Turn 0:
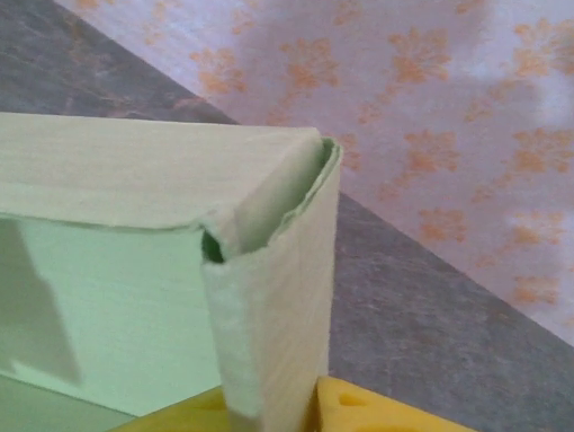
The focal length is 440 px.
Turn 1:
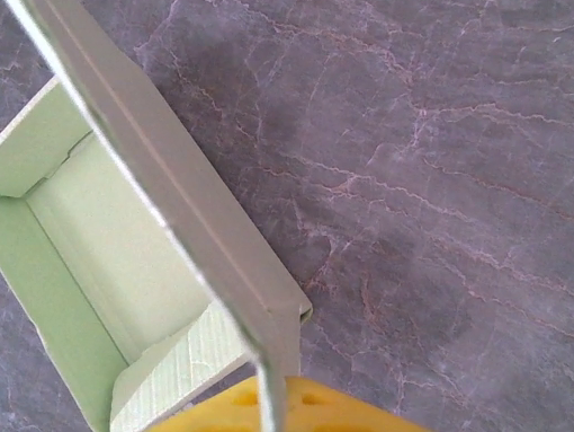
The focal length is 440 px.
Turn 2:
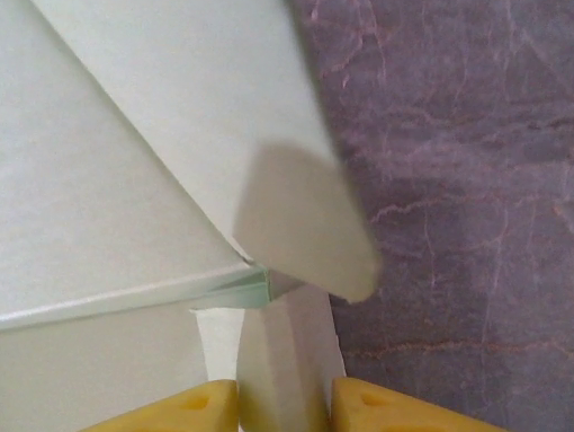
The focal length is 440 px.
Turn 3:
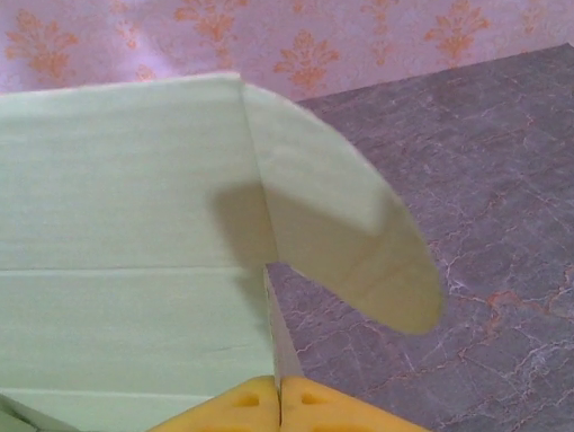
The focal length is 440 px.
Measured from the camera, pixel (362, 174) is 66 millimetres away.
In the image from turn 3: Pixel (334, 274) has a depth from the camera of 85 millimetres.
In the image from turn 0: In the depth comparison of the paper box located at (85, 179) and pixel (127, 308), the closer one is the paper box located at (85, 179).
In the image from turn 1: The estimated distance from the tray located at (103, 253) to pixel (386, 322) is 151 millimetres.
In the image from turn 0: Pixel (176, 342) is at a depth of 128 millimetres.
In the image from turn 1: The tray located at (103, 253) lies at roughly 234 millimetres from the camera.
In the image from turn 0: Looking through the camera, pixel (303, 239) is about 66 millimetres away.
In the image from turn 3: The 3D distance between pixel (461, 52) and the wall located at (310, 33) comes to 150 millimetres.
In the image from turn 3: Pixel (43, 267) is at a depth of 98 millimetres.
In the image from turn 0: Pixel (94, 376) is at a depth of 145 millimetres.
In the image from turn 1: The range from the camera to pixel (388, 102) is 214 millimetres.
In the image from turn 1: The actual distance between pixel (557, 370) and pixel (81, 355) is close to 217 millimetres.
